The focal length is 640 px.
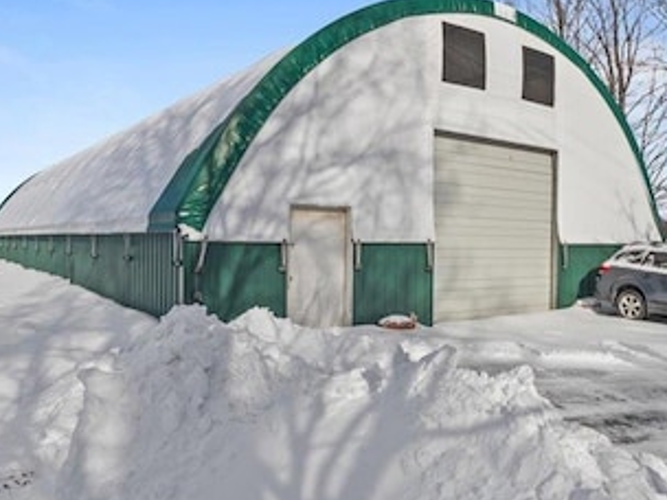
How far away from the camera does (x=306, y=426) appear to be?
4970 mm

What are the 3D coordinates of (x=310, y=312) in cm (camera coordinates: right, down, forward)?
(-36, 111, 1154)

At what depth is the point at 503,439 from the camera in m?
4.37

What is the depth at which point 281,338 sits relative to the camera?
813 centimetres

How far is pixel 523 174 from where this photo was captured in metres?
14.2

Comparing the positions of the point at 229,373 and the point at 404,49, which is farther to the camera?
the point at 404,49

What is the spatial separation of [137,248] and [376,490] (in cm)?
922

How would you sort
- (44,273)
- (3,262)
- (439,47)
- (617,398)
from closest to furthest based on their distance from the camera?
(617,398), (439,47), (44,273), (3,262)

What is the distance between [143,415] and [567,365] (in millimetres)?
6771

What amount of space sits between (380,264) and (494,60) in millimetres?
5320

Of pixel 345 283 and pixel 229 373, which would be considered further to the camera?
pixel 345 283

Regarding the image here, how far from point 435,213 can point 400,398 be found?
26.8ft

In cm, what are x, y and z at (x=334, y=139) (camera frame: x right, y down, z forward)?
(7, -204, 1181)

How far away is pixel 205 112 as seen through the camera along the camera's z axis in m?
13.6

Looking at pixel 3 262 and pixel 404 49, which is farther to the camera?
pixel 3 262

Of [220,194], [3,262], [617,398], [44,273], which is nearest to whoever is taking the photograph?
[617,398]

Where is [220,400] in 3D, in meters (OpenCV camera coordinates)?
(-0.89, 1.21, 5.29)

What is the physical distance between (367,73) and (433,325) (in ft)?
16.9

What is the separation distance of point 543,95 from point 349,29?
5.22 metres

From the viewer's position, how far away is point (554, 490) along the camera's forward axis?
3.83 meters

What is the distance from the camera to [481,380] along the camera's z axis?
5322mm

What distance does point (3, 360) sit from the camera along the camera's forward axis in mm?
7372

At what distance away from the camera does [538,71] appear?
46.9ft
